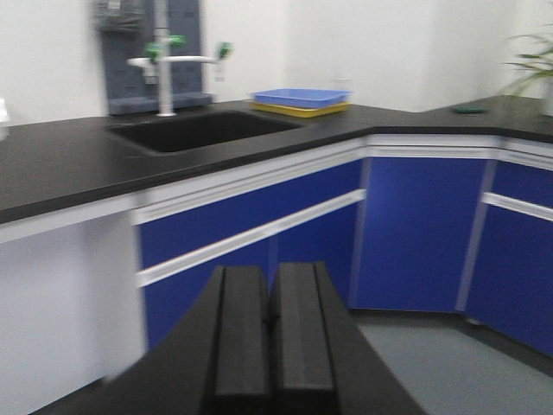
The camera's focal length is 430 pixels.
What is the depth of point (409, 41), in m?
1.479
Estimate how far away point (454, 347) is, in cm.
147.9
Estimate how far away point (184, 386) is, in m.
0.070
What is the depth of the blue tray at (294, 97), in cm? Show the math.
Physical span ≈ 33.0 cm
Opposite edges: (253, 96), (345, 99)
Span in pixels = √((345 - 253)² + (99 - 96)²) = 92 px
Distance = focal length · physical span / span in pixels = 430 · 33.0 / 92 = 154.2 cm
